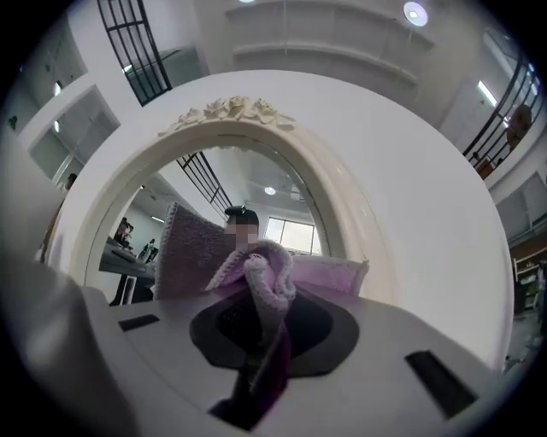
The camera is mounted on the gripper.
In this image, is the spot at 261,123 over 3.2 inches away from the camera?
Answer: Yep.
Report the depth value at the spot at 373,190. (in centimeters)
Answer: 11.4 centimeters or so.
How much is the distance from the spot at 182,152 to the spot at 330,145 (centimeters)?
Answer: Roughly 30.7 centimeters in a straight line.
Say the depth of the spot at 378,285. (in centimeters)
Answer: 7.5 centimeters.
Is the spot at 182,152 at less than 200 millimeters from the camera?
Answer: Nope.
